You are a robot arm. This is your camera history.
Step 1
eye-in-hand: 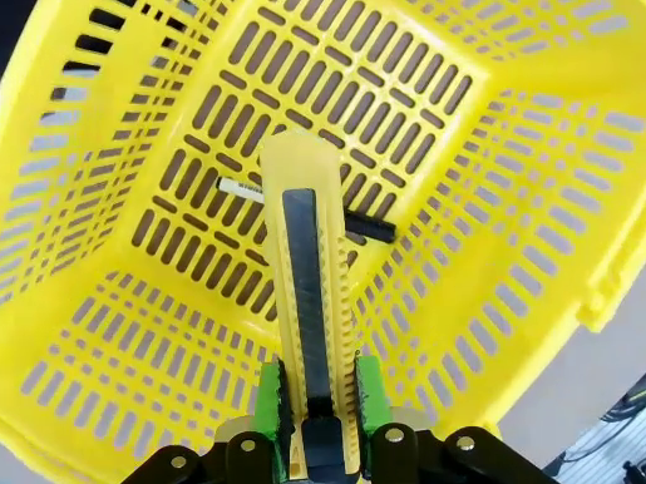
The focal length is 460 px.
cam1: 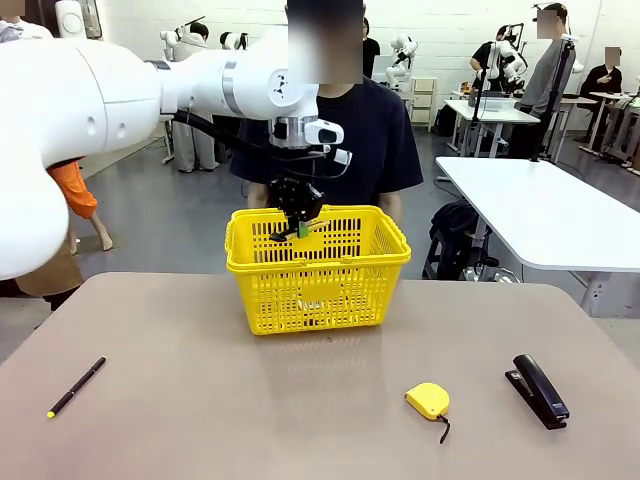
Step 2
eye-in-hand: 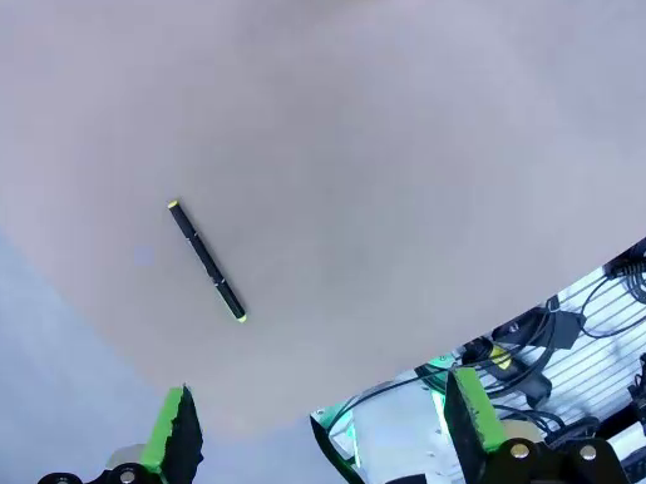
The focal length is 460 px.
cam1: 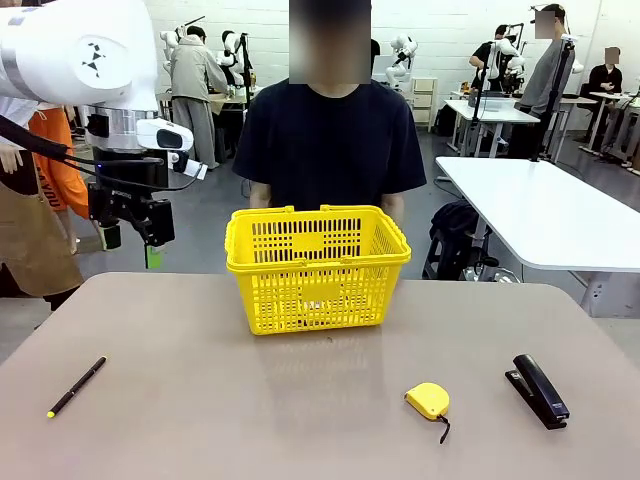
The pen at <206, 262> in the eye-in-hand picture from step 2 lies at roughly 39.8 cm from the camera.
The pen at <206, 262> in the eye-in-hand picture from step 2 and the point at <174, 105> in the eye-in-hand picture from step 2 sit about 14.1 cm from each other.
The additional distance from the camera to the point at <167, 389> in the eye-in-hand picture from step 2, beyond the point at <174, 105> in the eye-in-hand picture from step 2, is 14.3 cm.
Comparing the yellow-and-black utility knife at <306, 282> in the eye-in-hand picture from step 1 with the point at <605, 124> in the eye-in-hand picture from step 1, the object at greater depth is the point at <605, 124> in the eye-in-hand picture from step 1.
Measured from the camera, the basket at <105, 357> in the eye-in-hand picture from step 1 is 25.7 cm away.
